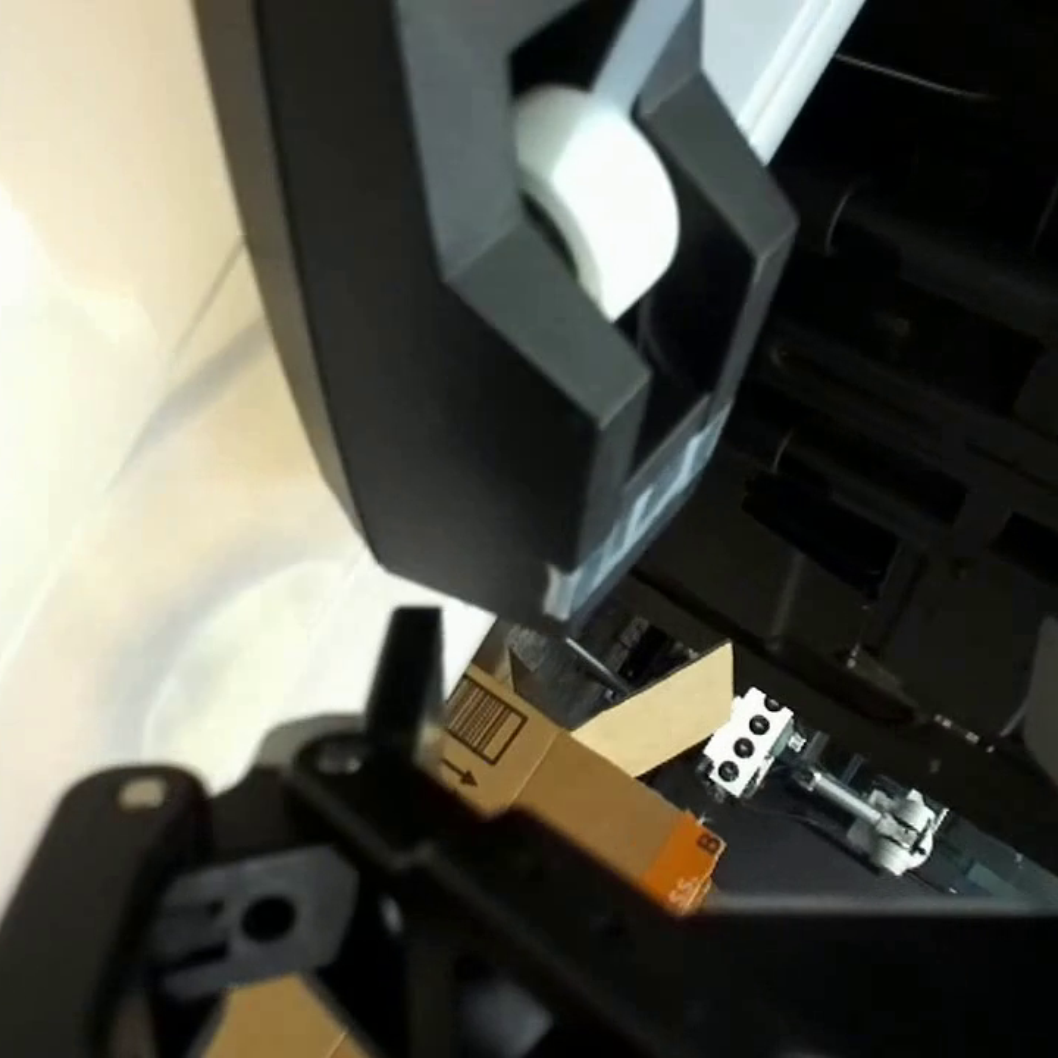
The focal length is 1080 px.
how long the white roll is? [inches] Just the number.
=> 1.4
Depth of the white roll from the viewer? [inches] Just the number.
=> 6.0
